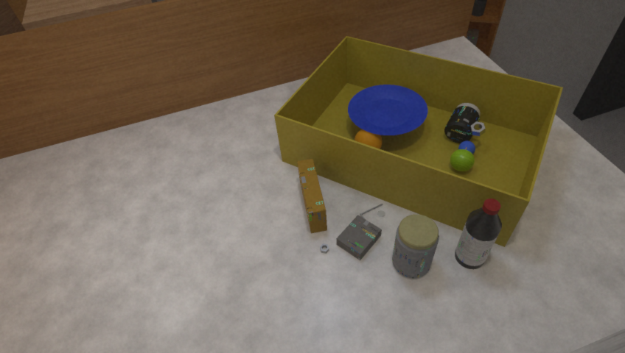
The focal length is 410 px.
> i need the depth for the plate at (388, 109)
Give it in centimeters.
116.7 centimetres
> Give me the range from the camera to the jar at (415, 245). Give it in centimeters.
80.5 centimetres
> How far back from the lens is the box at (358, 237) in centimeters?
94.5 centimetres
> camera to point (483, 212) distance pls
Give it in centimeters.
79.6 centimetres
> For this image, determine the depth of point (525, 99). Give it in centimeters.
109.2 centimetres
